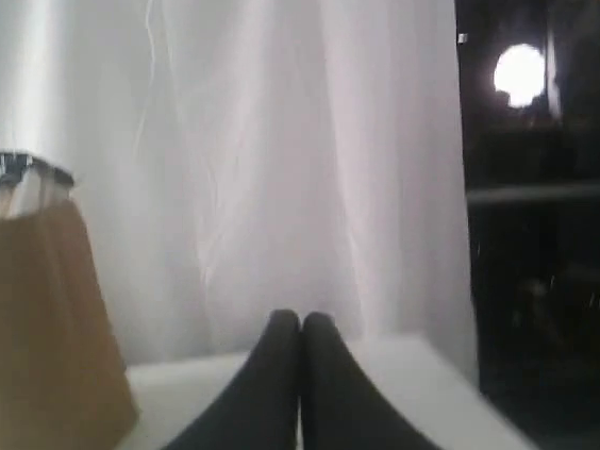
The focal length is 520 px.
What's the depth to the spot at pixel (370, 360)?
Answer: 75 cm
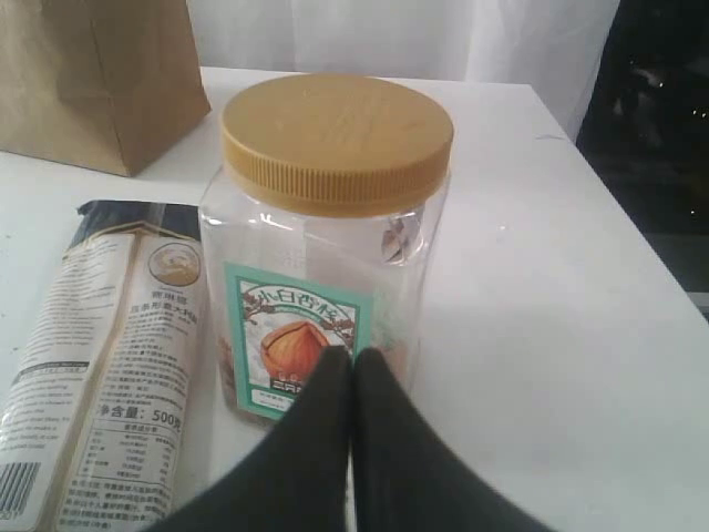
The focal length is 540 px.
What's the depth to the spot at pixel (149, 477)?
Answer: 24 cm
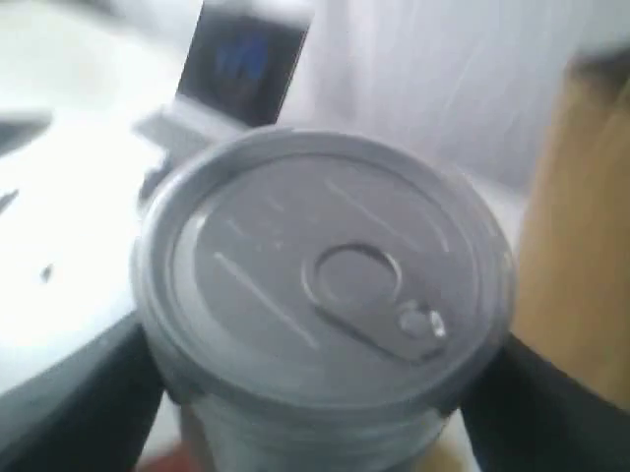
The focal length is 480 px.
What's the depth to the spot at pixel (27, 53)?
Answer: 92 cm
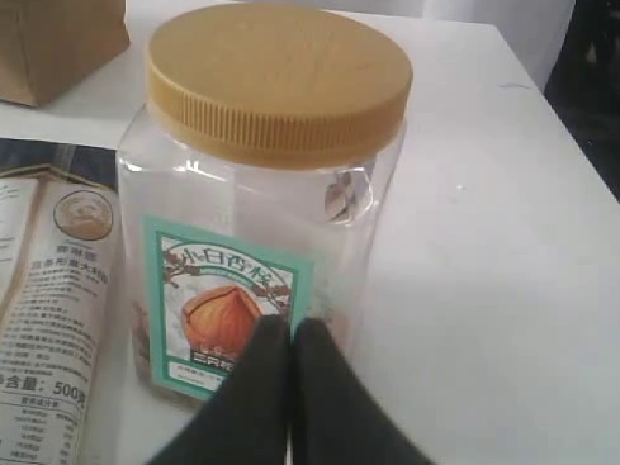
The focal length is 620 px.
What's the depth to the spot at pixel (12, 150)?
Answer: 37 cm
